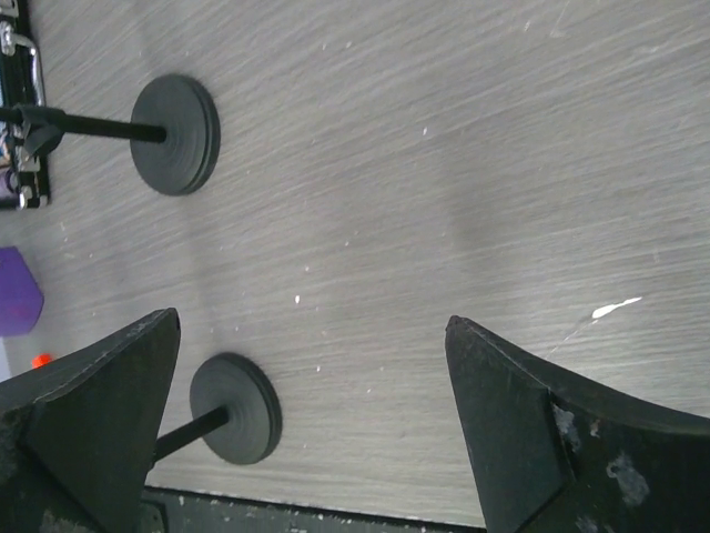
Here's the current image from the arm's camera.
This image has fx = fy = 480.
Is pixel column 321, row 195 less than 200 mm away from where the picture was taken? Reply YES or NO.
NO
Which is farther out, pixel column 660, row 284 or pixel column 94, row 423?
Pixel column 660, row 284
Depth reading at pixel column 225, row 249?
444 mm
Tell me the distance between the camera and pixel column 4, row 376.
716 mm
Looking at this photo, would you say pixel column 164, row 365 is nearer to the camera than pixel column 661, row 238? Reply YES or NO.
YES
Not the pixel distance, the real one: how far is pixel column 660, row 284 from pixel column 225, row 249?
337 mm
